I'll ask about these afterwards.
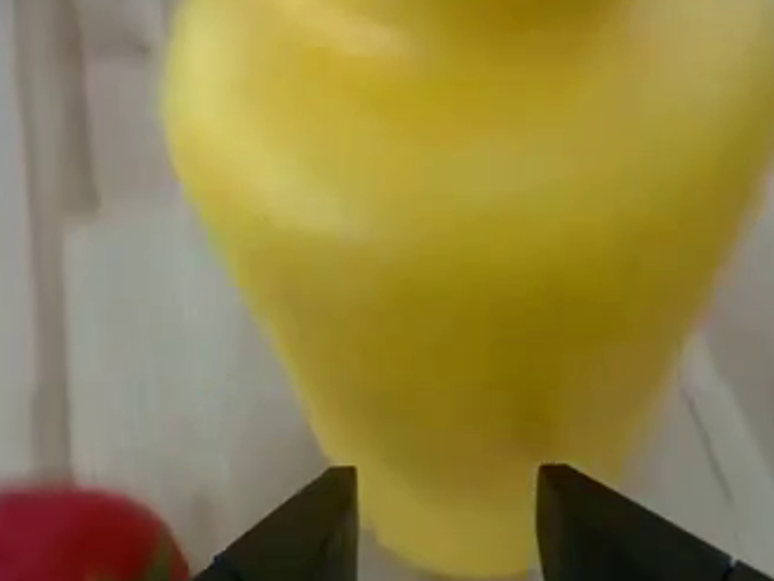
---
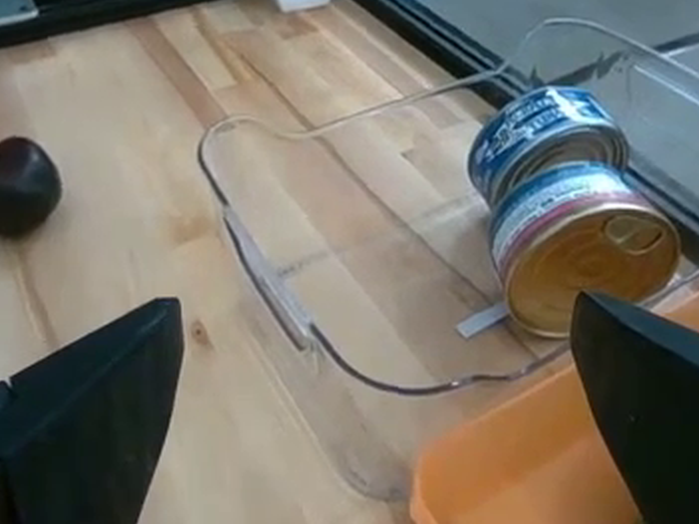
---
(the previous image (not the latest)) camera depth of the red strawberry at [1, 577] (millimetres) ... 142
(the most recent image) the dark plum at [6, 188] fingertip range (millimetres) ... 323
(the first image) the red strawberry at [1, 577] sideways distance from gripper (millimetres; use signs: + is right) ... -82
